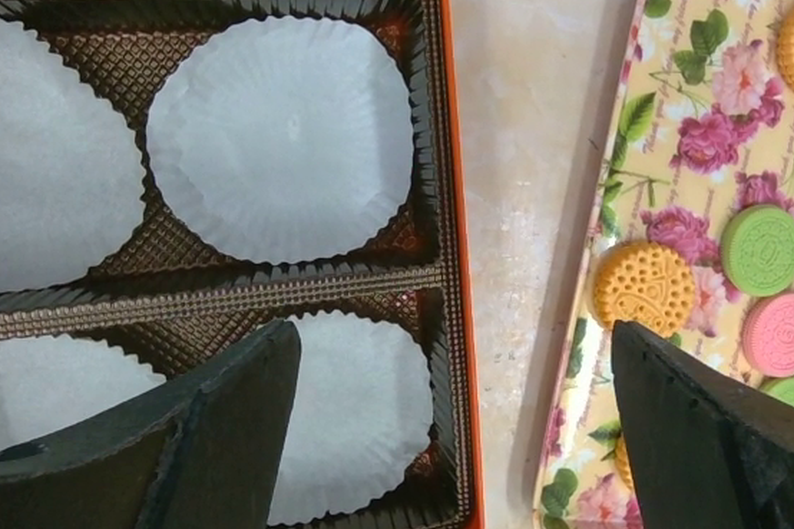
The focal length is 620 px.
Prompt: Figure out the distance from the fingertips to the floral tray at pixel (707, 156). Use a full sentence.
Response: The distance from the fingertips to the floral tray at pixel (707, 156) is 0.204 m.

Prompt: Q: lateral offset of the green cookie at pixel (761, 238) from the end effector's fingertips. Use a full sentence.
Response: The left/right gap between the gripper fingers and the green cookie at pixel (761, 238) measures 0.150 m to the right.

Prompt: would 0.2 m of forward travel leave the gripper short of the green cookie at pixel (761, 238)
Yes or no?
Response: No

